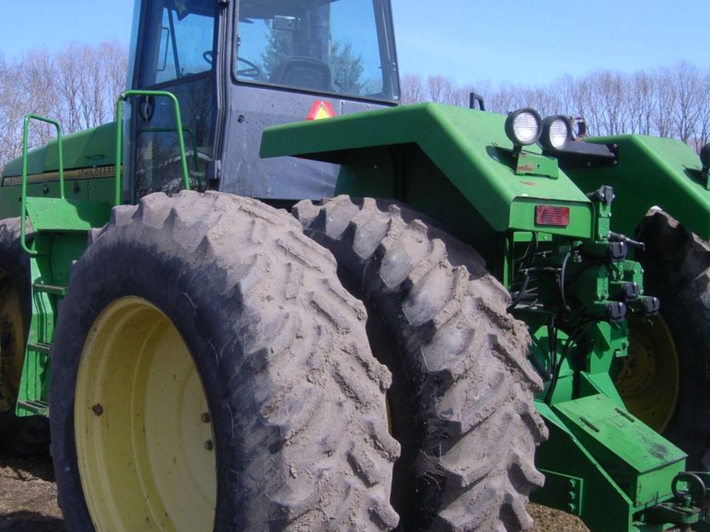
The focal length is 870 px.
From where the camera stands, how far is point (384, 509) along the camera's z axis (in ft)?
7.50

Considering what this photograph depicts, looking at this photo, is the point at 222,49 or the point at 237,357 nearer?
the point at 237,357

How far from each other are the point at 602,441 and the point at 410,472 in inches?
33.5

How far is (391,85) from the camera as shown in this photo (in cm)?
513

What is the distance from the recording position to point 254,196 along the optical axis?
4.45m

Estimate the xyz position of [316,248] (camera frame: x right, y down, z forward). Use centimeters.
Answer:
(-12, -5, 262)

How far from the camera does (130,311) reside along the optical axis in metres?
2.99

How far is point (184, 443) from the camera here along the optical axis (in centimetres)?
315

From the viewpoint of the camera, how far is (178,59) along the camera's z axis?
4737 mm

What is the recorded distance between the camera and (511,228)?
2813 mm

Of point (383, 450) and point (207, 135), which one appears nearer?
point (383, 450)

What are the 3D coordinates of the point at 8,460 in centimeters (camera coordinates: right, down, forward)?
(-213, 120, 527)

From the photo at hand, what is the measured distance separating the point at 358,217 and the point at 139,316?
846 millimetres

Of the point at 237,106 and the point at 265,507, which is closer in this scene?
the point at 265,507

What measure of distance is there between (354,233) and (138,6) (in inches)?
113

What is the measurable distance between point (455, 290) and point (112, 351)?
1.29m

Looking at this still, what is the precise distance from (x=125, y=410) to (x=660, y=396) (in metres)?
2.48

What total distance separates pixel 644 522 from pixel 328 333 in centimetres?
149

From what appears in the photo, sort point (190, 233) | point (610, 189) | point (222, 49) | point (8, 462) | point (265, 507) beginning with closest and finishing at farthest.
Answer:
point (265, 507)
point (190, 233)
point (610, 189)
point (222, 49)
point (8, 462)

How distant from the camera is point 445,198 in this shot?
135 inches

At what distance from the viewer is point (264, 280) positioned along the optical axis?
2407mm

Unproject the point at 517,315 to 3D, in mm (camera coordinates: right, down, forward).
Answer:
(658, 201, 3578)

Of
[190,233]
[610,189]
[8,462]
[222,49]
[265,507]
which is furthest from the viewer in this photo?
[8,462]
